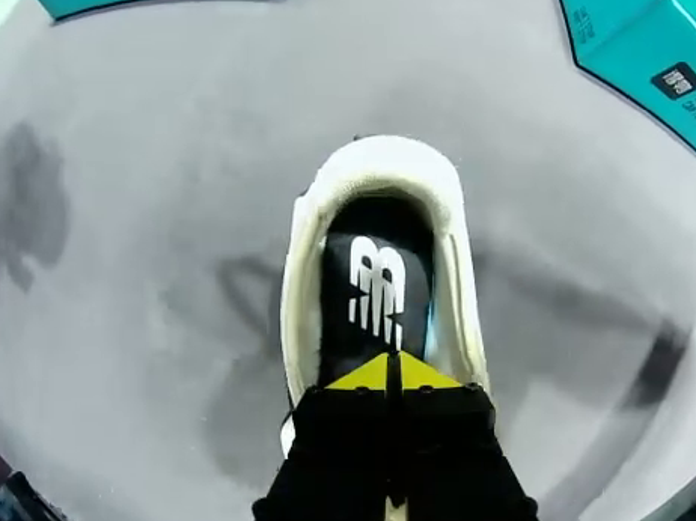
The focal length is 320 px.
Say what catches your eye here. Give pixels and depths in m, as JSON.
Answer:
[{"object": "insole", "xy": [377, 286], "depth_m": 0.147}]

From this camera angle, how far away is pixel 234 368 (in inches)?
7.73

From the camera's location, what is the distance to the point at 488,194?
0.682 feet

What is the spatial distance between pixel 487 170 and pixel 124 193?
0.892 feet

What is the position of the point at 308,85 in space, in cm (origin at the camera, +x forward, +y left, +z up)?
(20.3, 3.2, 12.4)

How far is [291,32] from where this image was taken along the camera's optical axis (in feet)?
0.668

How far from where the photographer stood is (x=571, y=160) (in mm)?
213

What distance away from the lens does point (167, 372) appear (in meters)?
0.193

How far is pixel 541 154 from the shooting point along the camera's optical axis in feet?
0.694

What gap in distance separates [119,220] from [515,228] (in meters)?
0.295

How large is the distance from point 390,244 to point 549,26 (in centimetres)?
31.1

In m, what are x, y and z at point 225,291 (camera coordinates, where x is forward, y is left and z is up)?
(0.197, 0.080, -0.021)

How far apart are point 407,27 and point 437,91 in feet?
0.222

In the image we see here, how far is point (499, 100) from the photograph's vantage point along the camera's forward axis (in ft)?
0.692

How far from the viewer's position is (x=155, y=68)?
7.77 inches
